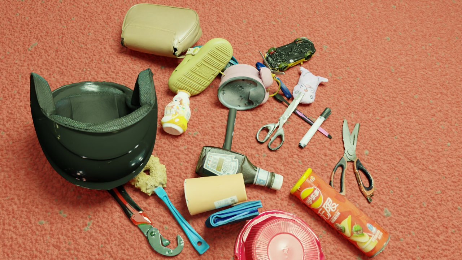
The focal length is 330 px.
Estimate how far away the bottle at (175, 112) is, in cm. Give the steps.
Edges: (184, 90), (170, 134)
True size parallel to the image plane ≈ 11.1 cm
Size in pixels = √((184 − 170)² + (134 − 90)²) = 46 px
Distance = focal length × true size / size in pixels = 330 × 11.1 / 46 = 79.6 cm
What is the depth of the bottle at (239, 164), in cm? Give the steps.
Edges: (198, 161), (282, 176)
True size parallel to the image plane ≈ 19.6 cm
Size in pixels = √((282 − 198)² + (176 − 161)²) = 85 px
Distance = focal length × true size / size in pixels = 330 × 19.6 / 85 = 76.1 cm
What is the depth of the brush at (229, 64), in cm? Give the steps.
Edges: (193, 47), (238, 63)
True size parallel to the image plane ≈ 12.8 cm
Size in pixels = √((238 − 193)² + (63 − 47)²) = 48 px
Distance = focal length × true size / size in pixels = 330 × 12.8 / 48 = 88.0 cm
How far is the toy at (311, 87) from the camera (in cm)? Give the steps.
Edges: (313, 74), (300, 103)
True size parallel to the image plane ≈ 8.4 cm
Size in pixels = √((313 − 300)² + (103 − 74)²) = 32 px
Distance = focal length × true size / size in pixels = 330 × 8.4 / 32 = 86.6 cm
